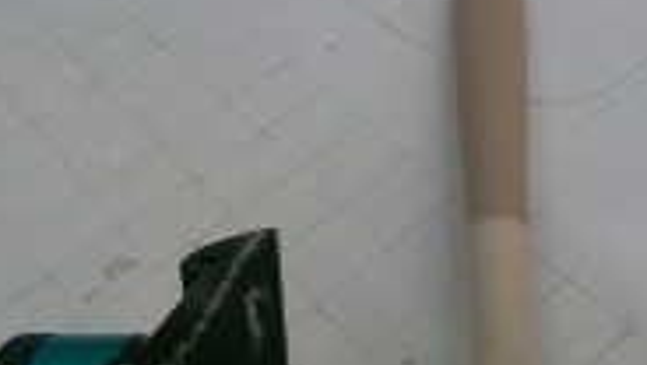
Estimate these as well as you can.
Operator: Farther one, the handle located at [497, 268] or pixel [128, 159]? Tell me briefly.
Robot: Pixel [128, 159] lies farther out.
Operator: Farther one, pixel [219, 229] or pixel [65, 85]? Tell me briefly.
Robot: Pixel [65, 85] lies farther out.
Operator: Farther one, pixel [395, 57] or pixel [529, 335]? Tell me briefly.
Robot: Pixel [395, 57] lies farther out.
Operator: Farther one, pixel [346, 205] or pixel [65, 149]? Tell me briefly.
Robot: Pixel [65, 149] lies farther out.
